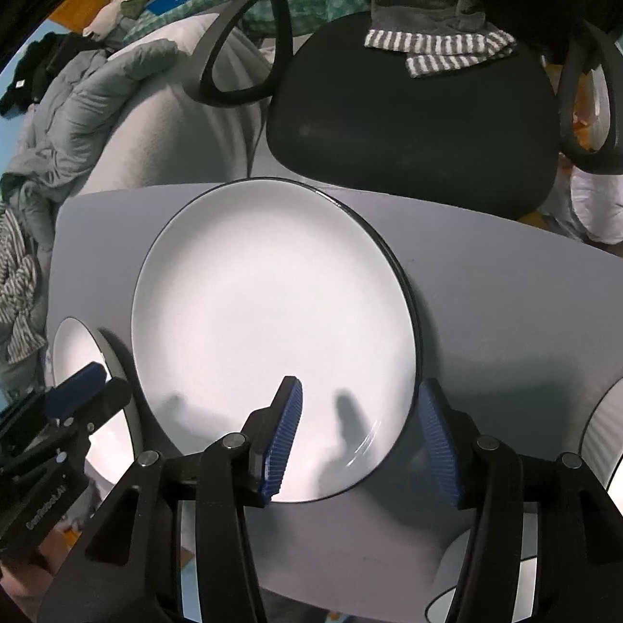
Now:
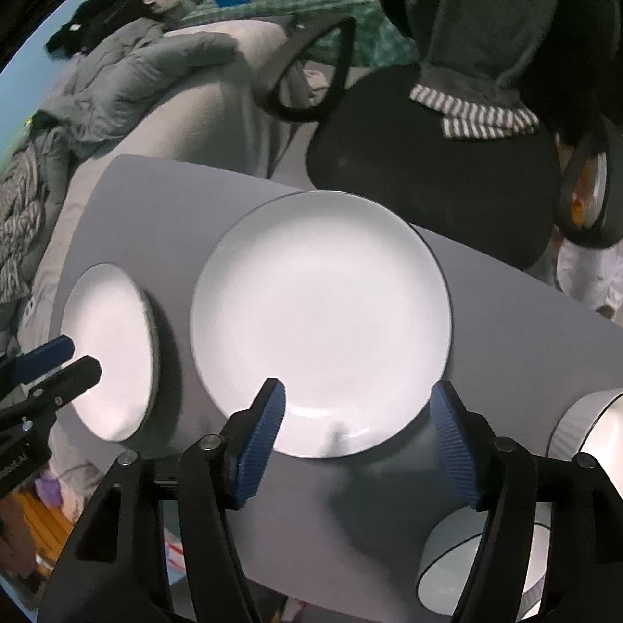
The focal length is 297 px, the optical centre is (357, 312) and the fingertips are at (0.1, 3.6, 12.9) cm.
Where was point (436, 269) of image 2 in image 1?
[379, 252]
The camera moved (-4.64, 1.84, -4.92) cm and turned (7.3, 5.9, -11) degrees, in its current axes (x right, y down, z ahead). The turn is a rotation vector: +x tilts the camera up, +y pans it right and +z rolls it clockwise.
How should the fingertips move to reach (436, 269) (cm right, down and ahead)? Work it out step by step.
Match in image 1: (379, 252)
Lens distortion: small
With the camera's turn undone = (379, 252) rotated by (-7.3, -5.9, 11) degrees = (356, 293)
Parallax in x = 356 - 436 = -80 px
Pixels from centre = 356 - 357 = -1 px
Depth = (focal length × move right - pixels from centre × move ahead) / parallax = (297 × (-4.64) - (-1) × (-4.92)) / (-80) = (-1378.08 - 4.92) / (-80) = -1383 / (-80) = 17.3 cm
Right of the camera ≈ 4.7 cm
Down from the camera ≈ -2.6 cm
From the fingertips = (right, down, depth) - fingertips = (4.7, -2.6, 17.3) - (0.1, 3.6, 12.9) = (4.6, -6.2, 4.4) cm
Between the fingers? no
